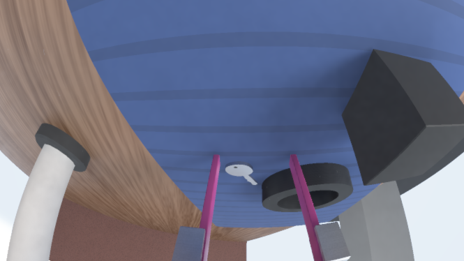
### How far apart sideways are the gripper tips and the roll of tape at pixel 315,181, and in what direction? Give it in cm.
The left/right displacement of the roll of tape at pixel 315,181 relative to the tool tip is 5.9 cm to the right.

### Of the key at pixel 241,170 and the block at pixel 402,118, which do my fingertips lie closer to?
Considering the key at pixel 241,170 and the block at pixel 402,118, the one nearest the gripper tips turns out to be the key.

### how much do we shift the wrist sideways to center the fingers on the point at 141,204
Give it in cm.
The TCP must translate sideways to align with the point at 141,204, by 23.8 cm to the left.

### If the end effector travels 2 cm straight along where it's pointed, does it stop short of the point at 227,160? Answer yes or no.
No.

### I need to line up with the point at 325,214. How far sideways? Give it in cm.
With respect to the gripper tips, the lateral displacement of the point at 325,214 is 17.1 cm to the right.

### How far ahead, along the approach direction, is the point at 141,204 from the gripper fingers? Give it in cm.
The remaining forward travel before the fingers are even with the point at 141,204 is 10.5 cm.

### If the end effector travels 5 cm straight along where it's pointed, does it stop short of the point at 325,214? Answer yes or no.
Yes.

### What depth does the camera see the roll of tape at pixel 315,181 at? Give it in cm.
The roll of tape at pixel 315,181 appears at a camera distance of 17.9 cm.

